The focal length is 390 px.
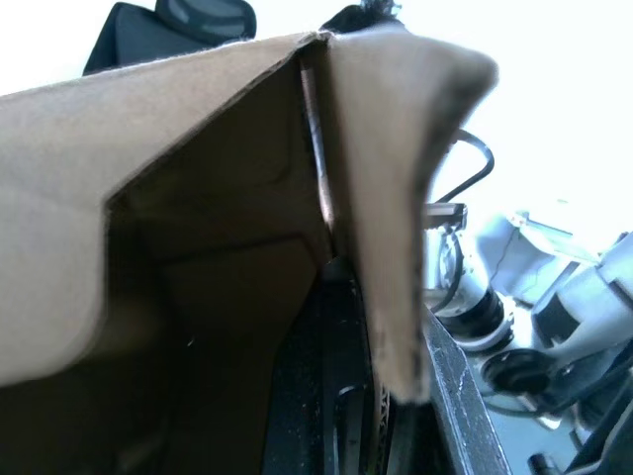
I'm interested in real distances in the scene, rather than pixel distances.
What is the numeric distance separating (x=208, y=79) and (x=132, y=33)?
937 millimetres

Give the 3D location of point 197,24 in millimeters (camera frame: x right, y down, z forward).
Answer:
(-266, -468, 856)

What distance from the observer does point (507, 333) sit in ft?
1.072

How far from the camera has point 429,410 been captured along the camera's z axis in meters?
0.063

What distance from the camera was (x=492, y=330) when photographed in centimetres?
32.2

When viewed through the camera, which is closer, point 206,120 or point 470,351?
point 206,120

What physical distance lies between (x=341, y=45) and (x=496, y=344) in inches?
12.65

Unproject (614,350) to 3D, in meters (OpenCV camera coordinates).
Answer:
(0.233, 0.090, 0.305)

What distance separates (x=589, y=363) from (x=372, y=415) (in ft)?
1.121

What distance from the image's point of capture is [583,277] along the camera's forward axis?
32.5 cm

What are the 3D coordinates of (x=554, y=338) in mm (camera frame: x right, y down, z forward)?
(201, 87, 330)

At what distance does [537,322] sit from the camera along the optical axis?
1.129 feet

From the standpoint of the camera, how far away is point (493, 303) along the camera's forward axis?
316mm

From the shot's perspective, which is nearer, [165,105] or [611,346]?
[165,105]

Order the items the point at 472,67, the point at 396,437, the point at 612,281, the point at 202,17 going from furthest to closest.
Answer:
the point at 202,17
the point at 612,281
the point at 396,437
the point at 472,67

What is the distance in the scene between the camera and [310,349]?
6.6 centimetres

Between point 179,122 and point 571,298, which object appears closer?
point 179,122

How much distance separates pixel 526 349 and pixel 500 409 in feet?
0.208

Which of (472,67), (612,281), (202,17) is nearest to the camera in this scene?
(472,67)

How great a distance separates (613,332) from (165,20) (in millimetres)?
948

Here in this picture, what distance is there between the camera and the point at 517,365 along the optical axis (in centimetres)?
32.8

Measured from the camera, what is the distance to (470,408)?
6.1 cm
